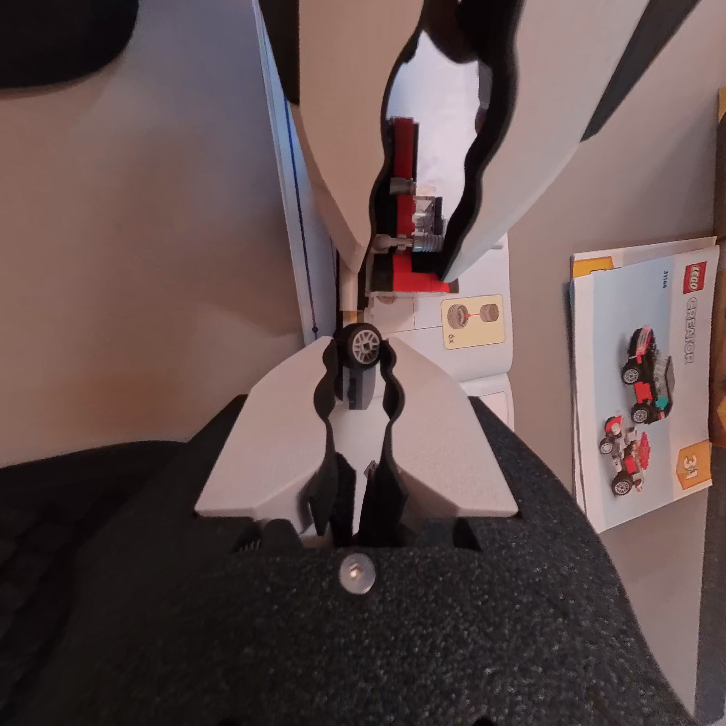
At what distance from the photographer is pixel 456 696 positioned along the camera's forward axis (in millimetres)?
39

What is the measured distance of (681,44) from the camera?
0.631ft

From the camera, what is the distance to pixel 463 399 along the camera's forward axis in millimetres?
95

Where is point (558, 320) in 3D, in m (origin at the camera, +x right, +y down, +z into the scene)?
(0.131, -0.028, 0.205)

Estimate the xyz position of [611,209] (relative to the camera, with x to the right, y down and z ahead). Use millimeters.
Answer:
(163, -101, 200)

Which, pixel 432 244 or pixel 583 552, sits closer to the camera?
pixel 583 552

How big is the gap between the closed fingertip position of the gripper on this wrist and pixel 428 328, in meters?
0.06

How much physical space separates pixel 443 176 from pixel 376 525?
0.21 meters

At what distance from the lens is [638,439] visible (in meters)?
0.24

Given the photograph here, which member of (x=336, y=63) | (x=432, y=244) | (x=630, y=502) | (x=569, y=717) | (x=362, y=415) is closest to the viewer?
(x=569, y=717)

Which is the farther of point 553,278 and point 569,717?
point 553,278

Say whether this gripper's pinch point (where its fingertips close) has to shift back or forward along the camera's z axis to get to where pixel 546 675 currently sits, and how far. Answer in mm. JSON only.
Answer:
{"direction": "back", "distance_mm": 104}

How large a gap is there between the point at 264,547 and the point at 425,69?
8.69 inches

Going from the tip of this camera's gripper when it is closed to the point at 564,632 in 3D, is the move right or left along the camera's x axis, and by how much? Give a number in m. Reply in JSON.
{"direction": "right", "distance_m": 0.031}

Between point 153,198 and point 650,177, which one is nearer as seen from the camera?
point 153,198

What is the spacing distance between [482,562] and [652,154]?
0.28m

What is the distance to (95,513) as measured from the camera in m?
0.14

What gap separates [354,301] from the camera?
0.13 meters

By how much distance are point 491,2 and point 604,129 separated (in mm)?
174

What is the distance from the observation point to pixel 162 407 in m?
0.15

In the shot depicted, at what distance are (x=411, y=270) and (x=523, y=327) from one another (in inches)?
4.30

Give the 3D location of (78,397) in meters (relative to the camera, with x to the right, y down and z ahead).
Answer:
(-0.137, 0.016, 0.146)

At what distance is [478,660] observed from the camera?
0.136ft

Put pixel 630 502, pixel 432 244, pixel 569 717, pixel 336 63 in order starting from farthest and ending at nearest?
pixel 630 502
pixel 432 244
pixel 336 63
pixel 569 717

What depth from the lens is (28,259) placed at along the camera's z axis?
134 millimetres

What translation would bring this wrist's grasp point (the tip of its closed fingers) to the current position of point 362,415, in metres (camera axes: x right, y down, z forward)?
(0.002, 0.040, 0.037)

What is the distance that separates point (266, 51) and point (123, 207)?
0.10 m
